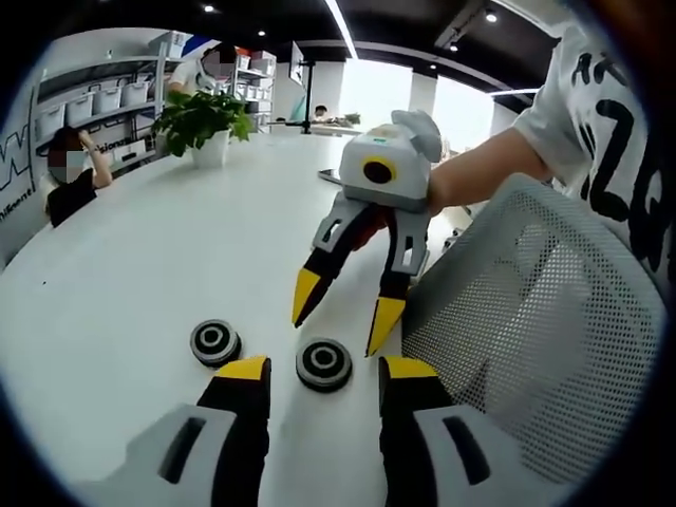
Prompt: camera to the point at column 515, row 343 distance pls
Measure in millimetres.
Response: Roughly 116 millimetres from the viewpoint.

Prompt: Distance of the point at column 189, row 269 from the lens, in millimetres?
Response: Somewhere near 238 millimetres.

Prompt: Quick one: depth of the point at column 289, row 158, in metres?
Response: Somewhere near 0.761 metres.

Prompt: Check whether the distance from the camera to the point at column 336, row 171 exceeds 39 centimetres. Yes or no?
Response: yes

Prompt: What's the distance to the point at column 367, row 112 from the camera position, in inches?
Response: About 166.2 inches from the camera.

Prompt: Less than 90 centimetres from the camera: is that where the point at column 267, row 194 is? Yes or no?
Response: yes

